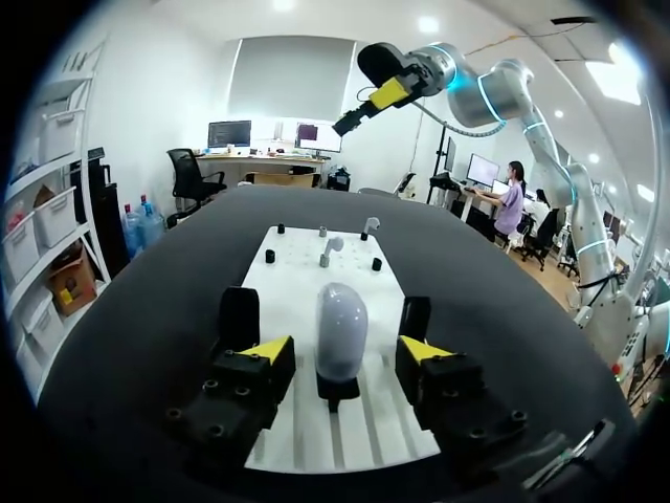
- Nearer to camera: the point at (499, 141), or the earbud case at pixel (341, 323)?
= earbud case at pixel (341, 323)
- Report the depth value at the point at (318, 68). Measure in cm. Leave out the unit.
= 190.8
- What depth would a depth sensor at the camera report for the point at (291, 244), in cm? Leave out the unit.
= 28.3
